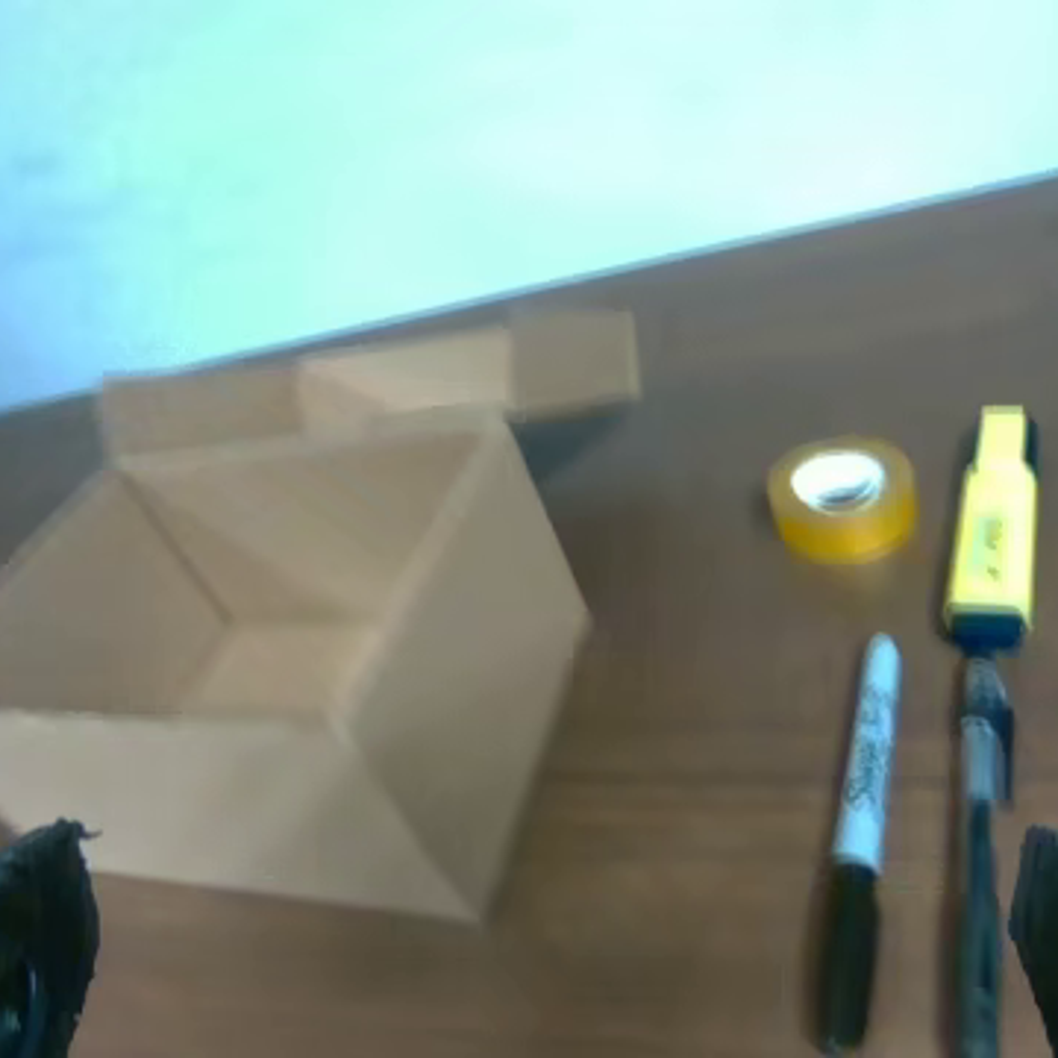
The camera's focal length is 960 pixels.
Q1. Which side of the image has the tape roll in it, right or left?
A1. Right.

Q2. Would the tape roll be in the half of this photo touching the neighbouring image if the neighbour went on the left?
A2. No.

